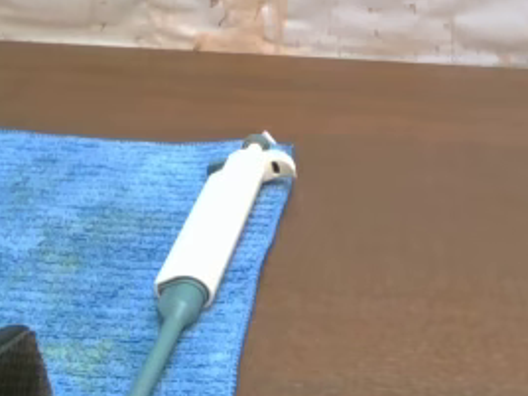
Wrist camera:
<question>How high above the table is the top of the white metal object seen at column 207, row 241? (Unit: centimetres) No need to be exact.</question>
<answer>2</answer>
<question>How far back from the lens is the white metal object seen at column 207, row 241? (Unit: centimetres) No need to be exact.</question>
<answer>35</answer>
